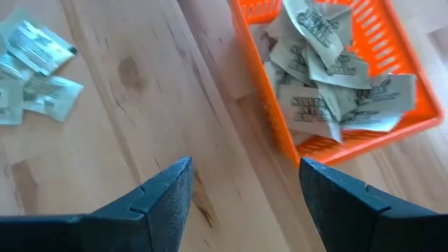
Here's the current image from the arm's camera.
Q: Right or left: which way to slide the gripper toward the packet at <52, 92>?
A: Left.
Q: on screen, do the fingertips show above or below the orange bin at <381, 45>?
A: Below.
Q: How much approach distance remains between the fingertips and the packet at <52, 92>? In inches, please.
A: 3.6 in.
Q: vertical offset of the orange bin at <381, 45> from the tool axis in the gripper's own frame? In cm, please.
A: 5.3 cm up.
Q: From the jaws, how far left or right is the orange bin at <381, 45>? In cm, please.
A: 11.0 cm to the right.
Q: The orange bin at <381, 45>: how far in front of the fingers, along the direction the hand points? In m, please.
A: 0.091 m.
